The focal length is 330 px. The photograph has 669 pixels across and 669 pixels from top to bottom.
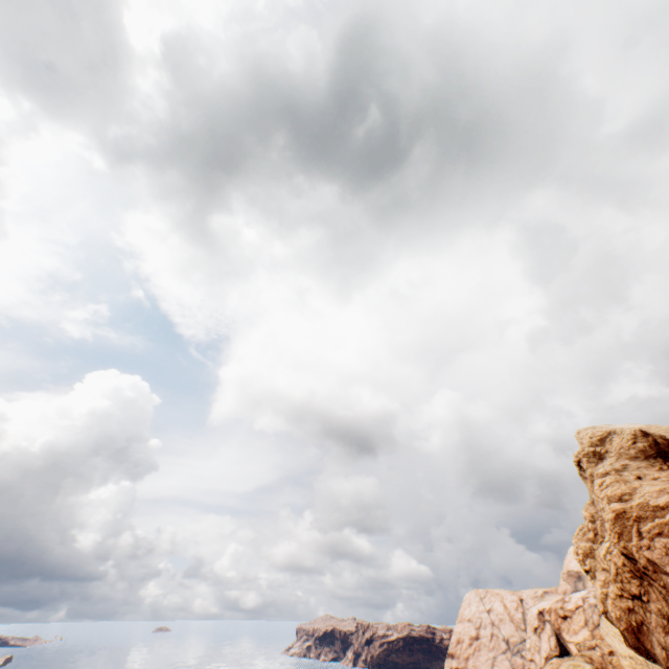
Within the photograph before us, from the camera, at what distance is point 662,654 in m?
24.2

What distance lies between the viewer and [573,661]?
70250 millimetres

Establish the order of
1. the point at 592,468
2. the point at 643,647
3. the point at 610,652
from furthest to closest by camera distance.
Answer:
the point at 610,652 → the point at 592,468 → the point at 643,647

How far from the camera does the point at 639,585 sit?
25.8 meters

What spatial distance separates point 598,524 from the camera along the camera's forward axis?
3197 cm

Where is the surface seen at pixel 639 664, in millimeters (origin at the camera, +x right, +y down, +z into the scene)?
(54742, 59249, 60094)

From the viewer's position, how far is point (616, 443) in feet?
124

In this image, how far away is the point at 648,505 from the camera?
26.4 meters

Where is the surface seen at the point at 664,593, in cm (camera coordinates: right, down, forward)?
(2388, 1873, 2422)

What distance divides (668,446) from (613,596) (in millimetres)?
16995

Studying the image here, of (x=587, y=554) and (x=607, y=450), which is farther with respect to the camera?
(x=607, y=450)

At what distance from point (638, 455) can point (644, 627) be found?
652 inches

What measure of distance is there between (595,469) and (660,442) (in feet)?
22.2

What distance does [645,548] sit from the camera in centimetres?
2531

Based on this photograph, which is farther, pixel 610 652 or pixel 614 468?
pixel 610 652

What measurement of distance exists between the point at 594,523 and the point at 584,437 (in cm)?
1234

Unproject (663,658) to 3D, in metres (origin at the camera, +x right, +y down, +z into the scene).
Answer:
(23.76, 23.38, 24.17)

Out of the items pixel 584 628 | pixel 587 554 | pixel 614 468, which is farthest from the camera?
pixel 584 628

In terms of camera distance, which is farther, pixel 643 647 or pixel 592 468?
pixel 592 468

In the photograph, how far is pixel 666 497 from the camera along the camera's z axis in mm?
26047

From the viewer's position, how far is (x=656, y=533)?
82.4 ft

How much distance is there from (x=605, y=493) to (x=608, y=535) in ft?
20.7

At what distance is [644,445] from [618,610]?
17004 mm
